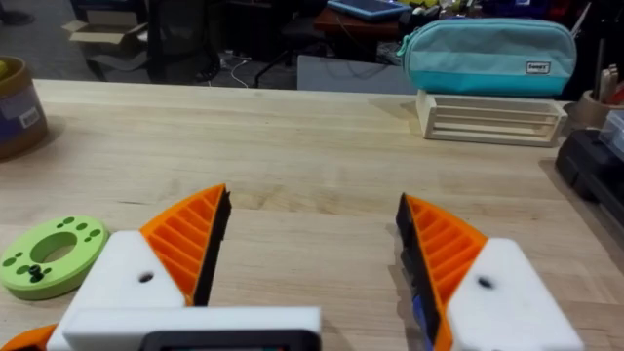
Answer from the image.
Report the depth value at the point at 520,164. Round it. Tell me briefly. It's roughly 19 in from the lens.
Camera distance of the point at 440,73? Round it. Tell me briefly. Close to 20 in.
From the camera, how far is the point at 479,209? Round it. Tell me briefly. It's 16 in away.
Depth comparison between the point at 58,193 and the point at 507,151: which is farther? Tell me briefly. The point at 507,151, by depth.
